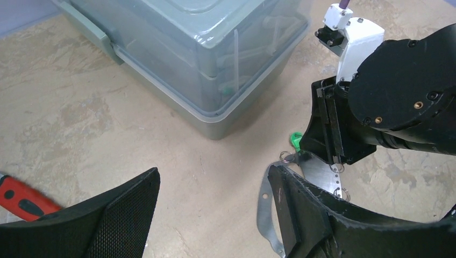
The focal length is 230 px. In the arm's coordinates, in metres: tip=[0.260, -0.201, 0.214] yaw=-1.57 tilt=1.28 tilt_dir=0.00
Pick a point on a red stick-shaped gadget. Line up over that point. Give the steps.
Red stick-shaped gadget: at (22, 200)
Going straight down, the gripper lands at: (224, 207)
Error right in the image ~ -0.278 m
Error up in the image ~ 0.006 m
Image right, in the arm's axes = (cos(yaw), sin(yaw)) = (cos(-1.57), sin(-1.57)) = (0.001, -1.000)
Image up, in the arm's axes = (-sin(yaw), cos(yaw)) = (1.000, 0.001)
Move = error right * image right + error up * image up = -0.278 * (0.001, -1.000) + 0.006 * (1.000, 0.001) = (0.006, 0.278) m
New position = tip + move = (0.260, -0.201) + (0.006, 0.278) = (0.266, 0.077) m
Distance to move = sqrt(0.006**2 + 0.278**2) = 0.278 m
Lined up before the move (within 0.02 m)? 0.278 >= 0.02, so no
